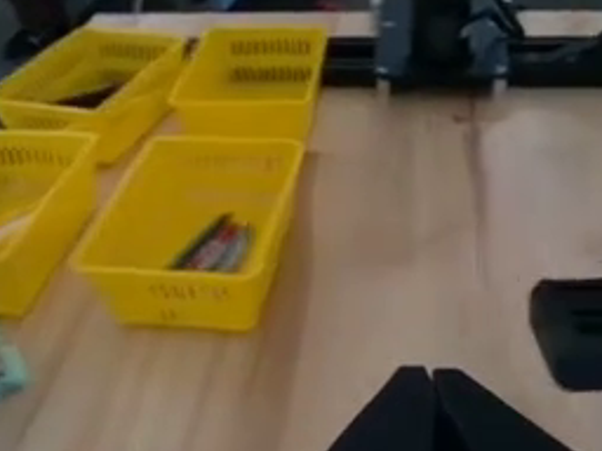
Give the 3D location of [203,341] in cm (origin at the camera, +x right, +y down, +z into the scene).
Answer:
(-5.9, 7.3, 47.6)

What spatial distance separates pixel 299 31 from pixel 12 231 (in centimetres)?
32.9

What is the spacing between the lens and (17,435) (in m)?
0.43

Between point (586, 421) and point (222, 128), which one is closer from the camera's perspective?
point (586, 421)

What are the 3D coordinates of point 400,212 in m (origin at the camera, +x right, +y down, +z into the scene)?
(0.075, -0.009, 0.566)

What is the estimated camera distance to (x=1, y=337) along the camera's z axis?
19.46 inches

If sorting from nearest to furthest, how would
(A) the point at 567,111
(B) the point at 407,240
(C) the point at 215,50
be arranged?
1. (B) the point at 407,240
2. (A) the point at 567,111
3. (C) the point at 215,50

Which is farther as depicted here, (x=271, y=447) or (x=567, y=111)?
(x=567, y=111)

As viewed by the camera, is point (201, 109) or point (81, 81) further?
point (81, 81)

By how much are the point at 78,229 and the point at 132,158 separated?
110 millimetres

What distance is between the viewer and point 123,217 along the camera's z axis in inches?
20.36

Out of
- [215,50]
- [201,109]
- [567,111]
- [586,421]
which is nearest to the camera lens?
[586,421]

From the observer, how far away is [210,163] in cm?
56.6

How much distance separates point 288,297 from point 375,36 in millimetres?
377

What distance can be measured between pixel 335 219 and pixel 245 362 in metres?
0.15

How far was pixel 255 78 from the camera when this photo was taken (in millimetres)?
739

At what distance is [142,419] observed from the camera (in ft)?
1.41

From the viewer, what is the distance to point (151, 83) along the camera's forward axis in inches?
26.76

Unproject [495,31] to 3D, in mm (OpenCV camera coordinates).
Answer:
(183, -181, 713)

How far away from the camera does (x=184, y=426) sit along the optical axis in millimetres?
423

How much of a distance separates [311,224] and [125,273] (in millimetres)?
161

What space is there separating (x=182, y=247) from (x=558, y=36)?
1.421 feet

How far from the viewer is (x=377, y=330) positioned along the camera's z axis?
18.48 inches
